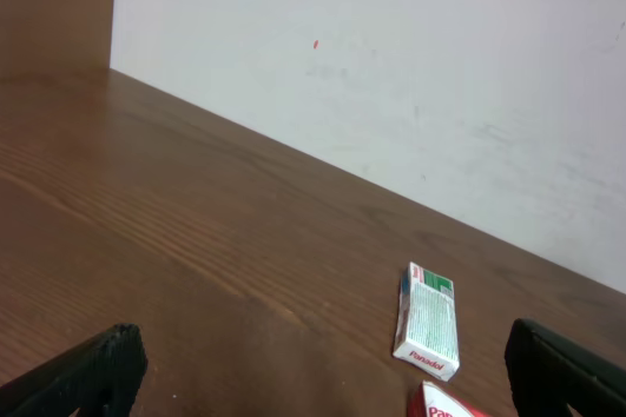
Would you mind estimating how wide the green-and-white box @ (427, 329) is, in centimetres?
5.2

